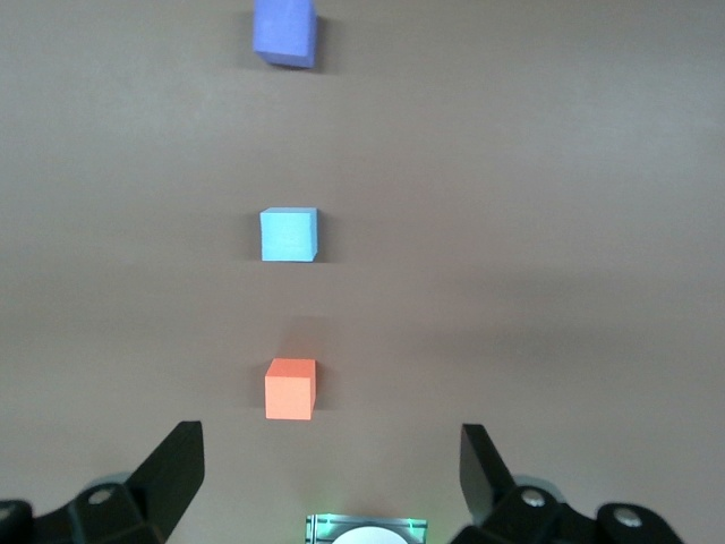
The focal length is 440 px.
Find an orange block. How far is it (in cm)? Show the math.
Pixel: (290, 389)
Endpoints: (290, 358), (290, 419)
Size in pixels = 419 − 358 = 61 px
True size ≈ 8.3 cm
Depth = focal length × true size ÷ size in pixels = 440 × 8.3 ÷ 61 = 59.9 cm
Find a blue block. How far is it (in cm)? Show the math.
Pixel: (288, 234)
Endpoints: (288, 207), (288, 261)
Size in pixels = 261 − 207 = 54 px
True size ≈ 6.4 cm
Depth = focal length × true size ÷ size in pixels = 440 × 6.4 ÷ 54 = 52.1 cm
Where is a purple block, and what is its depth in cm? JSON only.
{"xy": [283, 33], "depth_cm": 47.3}
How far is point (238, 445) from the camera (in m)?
0.664
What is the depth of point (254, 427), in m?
0.656
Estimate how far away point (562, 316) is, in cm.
61.5
